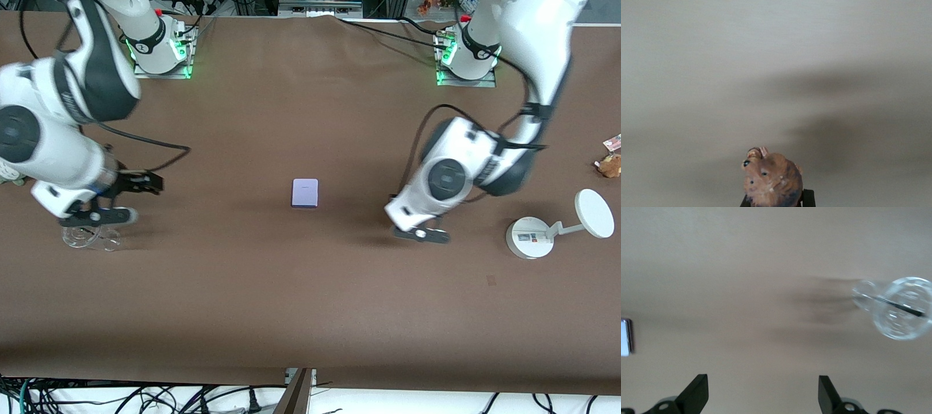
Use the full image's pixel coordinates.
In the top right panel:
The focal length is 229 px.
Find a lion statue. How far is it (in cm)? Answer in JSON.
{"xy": [773, 188], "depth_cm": 12.1}
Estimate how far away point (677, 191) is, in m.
0.308
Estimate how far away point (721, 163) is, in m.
0.290
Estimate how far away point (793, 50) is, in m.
0.244
